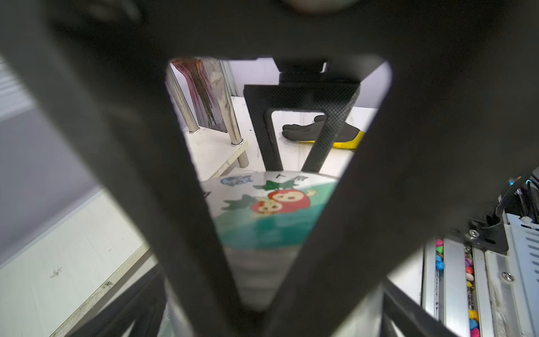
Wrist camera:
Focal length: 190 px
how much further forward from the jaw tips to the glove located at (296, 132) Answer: About 41.1 cm, forward only.
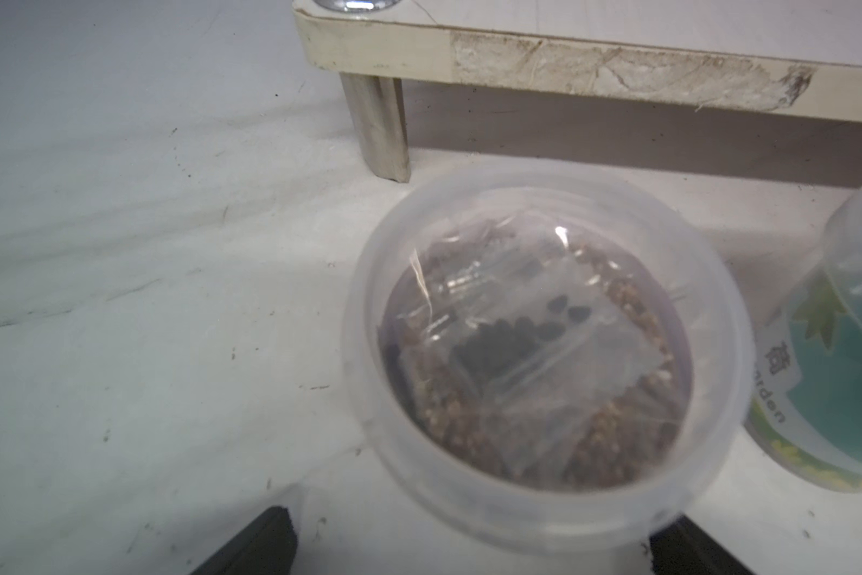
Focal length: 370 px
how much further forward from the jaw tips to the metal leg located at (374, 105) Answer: About 10.3 cm, forward only.
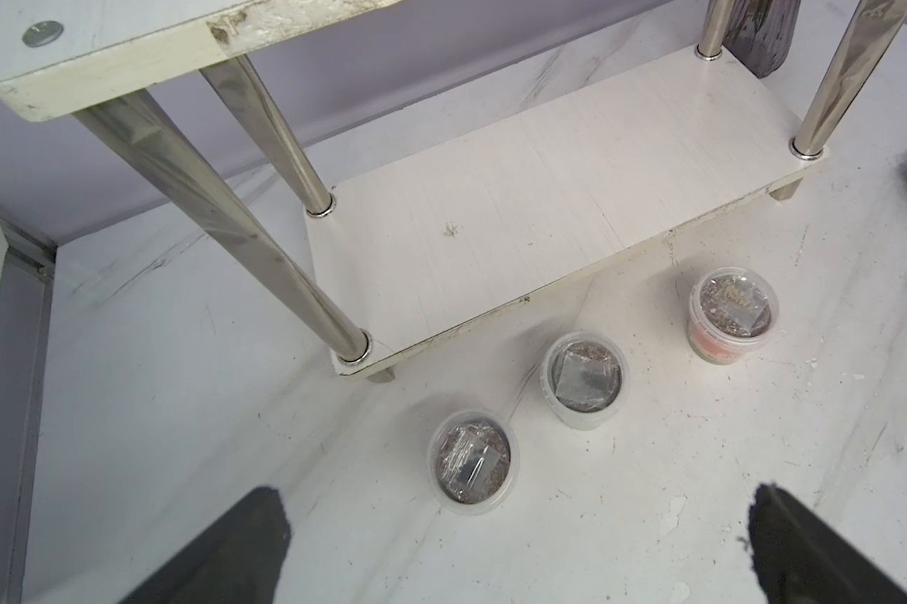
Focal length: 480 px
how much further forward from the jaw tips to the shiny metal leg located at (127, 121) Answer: About 12.0 cm, forward only.
